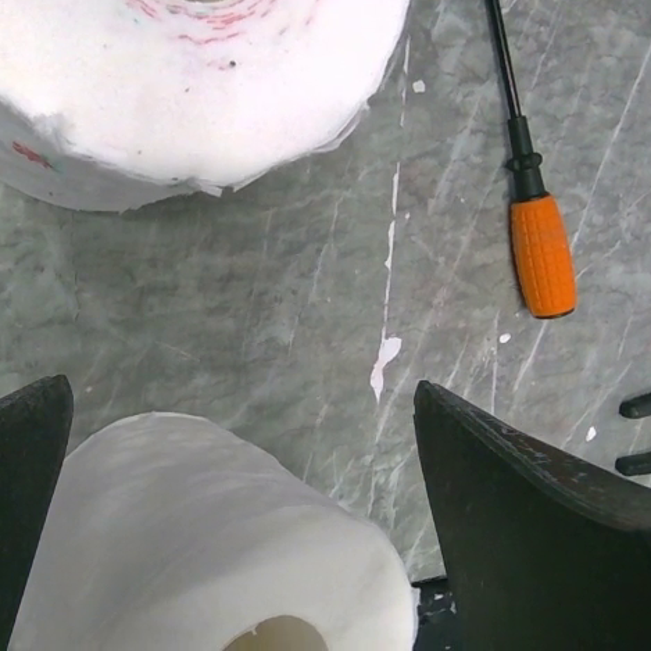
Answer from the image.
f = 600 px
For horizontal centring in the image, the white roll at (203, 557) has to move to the right.
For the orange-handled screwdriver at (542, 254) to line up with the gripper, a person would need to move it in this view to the left.
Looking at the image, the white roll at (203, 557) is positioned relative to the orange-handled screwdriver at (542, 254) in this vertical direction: down.
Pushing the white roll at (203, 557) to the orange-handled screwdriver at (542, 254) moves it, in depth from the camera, farther
